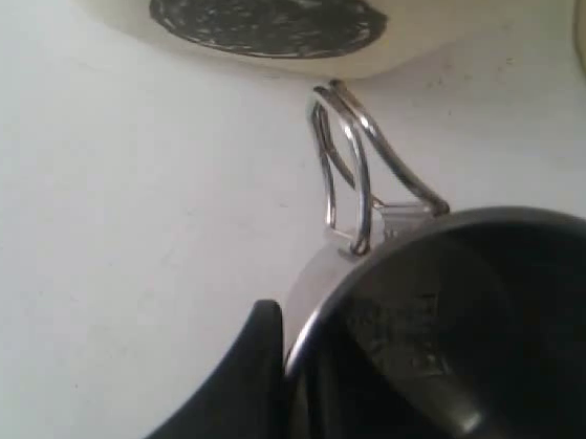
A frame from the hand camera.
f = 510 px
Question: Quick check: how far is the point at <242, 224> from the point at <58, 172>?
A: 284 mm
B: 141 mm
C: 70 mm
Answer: C

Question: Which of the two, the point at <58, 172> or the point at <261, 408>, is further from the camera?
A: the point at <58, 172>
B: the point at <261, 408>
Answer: A

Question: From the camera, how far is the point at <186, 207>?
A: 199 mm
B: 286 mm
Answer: A

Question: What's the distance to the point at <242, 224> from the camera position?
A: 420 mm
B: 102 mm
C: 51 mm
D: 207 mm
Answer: D

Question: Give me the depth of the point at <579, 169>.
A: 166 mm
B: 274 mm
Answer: B

